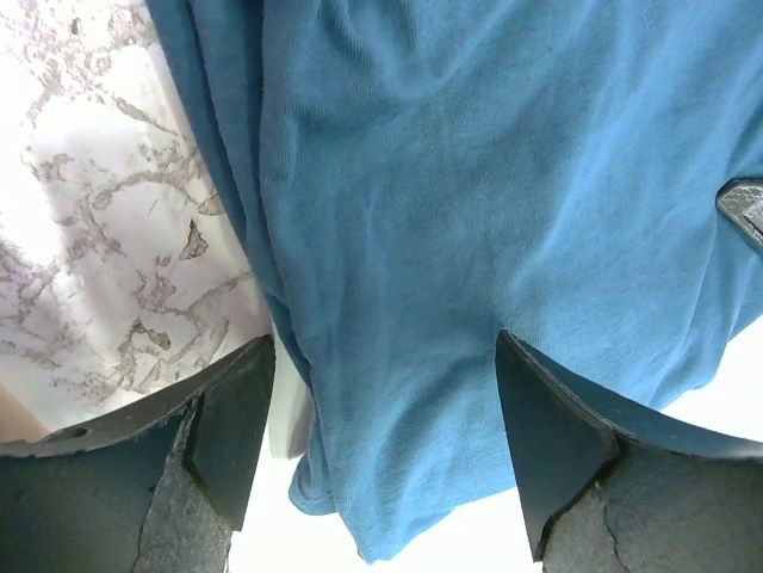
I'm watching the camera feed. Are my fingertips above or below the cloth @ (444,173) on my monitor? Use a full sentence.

In the shot, the fingertips are below the cloth @ (444,173).

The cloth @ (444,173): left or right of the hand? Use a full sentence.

To bring the tool in line with the cloth @ (444,173), nudge it right.

